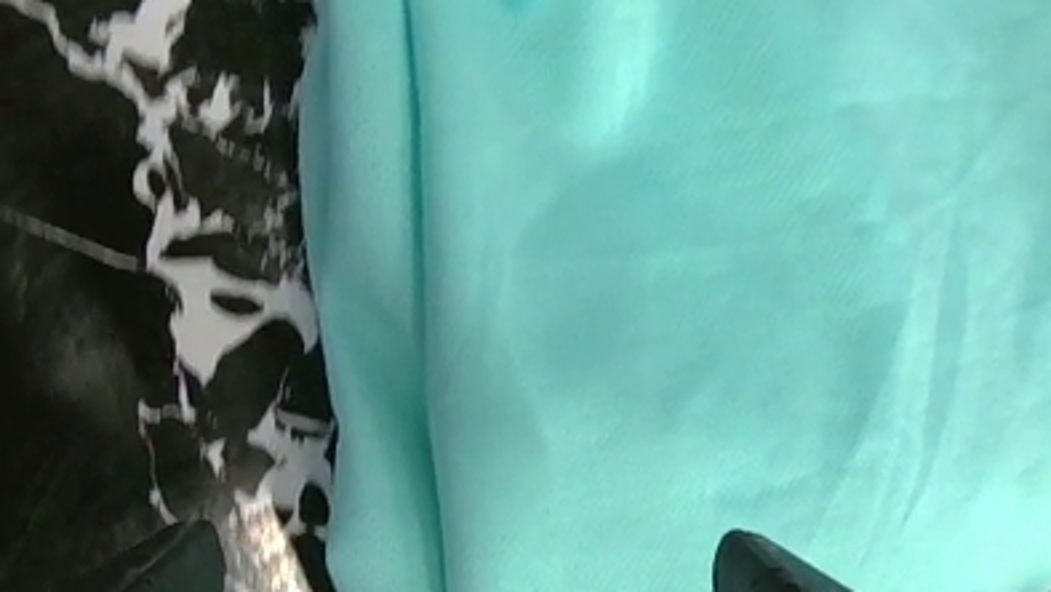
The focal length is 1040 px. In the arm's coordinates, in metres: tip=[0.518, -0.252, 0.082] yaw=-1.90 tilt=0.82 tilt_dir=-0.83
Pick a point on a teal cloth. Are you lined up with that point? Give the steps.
Teal cloth: pixel (748, 110)
Where the gripper would land if lowered straight down: (358, 497)
Gap right in the picture ~ 0.079 m
Gap up in the picture ~ 0.071 m
Picture right, in the arm's axes = (cos(yaw), sin(yaw)) = (cos(-1.90), sin(-1.90)) = (-0.323, -0.946)
Picture up, in the arm's axes = (-sin(yaw), cos(yaw)) = (0.946, -0.323)
Move = gap right * picture right + gap up * picture up = 0.079 * (-0.323, -0.946) + 0.071 * (0.946, -0.323) = (0.042, -0.098) m
New position = tip + move = (0.518, -0.252) + (0.042, -0.098) = (0.560, -0.350) m
Length of the move = sqrt(0.042**2 + (-0.098)**2) = 0.107 m
Lined up (within 0.02 m)? 0.107 >= 0.02, so no
